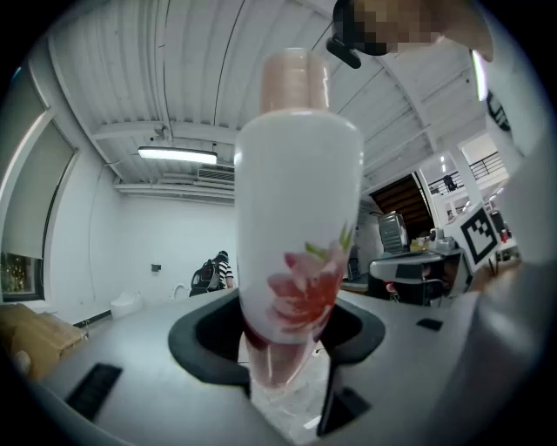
From this vantage point, how far off is the spot at pixel (229, 240)? I need it in metres.
Answer:
Roughly 2.9 m
Is it more than 0.03 m from the camera to the bottle at (300, 219)? (yes/no)
Answer:
Yes
Checking: how far is the spot at pixel (379, 157) from my camera right now? I need it in metres.
Answer:
Roughly 2.2 m
